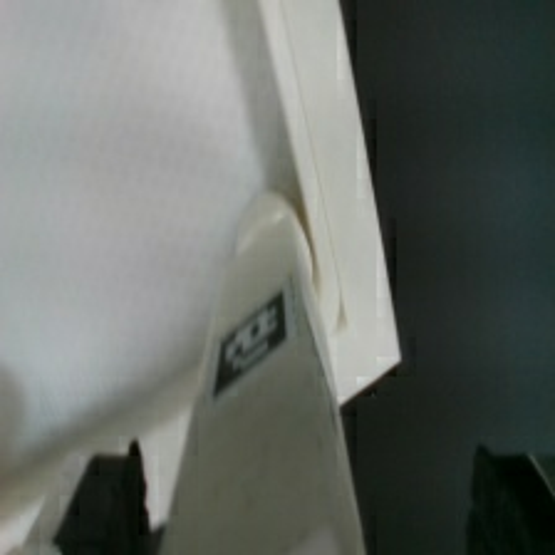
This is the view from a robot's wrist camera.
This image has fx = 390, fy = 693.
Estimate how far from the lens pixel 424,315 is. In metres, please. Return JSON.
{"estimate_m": 0.21}

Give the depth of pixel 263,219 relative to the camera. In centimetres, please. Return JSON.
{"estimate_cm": 17}

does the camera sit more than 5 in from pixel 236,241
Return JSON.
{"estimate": true}

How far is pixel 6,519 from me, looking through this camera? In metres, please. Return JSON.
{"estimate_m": 0.18}

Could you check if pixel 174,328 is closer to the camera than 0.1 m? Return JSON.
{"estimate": false}

